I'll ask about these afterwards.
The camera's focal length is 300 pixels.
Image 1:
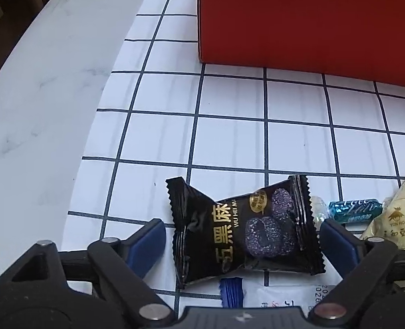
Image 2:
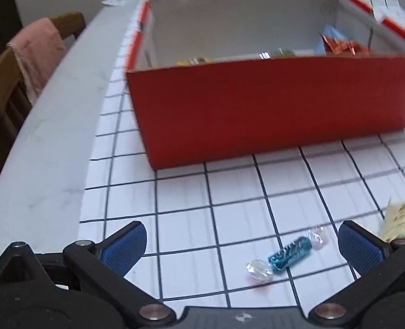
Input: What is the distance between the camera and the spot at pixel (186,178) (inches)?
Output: 11.0 in
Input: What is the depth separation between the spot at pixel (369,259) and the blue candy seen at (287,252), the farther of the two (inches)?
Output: 4.4 in
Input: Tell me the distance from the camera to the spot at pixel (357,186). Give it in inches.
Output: 9.8 in
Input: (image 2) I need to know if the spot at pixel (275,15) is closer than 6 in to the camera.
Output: No
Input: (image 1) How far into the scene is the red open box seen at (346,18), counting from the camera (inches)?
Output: 6.4 in
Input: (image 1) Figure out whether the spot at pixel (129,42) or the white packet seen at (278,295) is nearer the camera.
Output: The white packet seen at (278,295)
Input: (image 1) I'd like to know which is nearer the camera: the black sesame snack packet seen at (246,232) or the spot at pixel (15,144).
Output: The black sesame snack packet seen at (246,232)
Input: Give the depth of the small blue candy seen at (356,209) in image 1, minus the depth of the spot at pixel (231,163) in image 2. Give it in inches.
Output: -5.3 in
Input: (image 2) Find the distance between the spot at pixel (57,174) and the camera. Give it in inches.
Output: 11.9 in
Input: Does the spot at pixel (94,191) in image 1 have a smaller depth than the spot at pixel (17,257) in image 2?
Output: No
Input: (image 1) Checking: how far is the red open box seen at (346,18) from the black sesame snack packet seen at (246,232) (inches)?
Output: 5.9 in
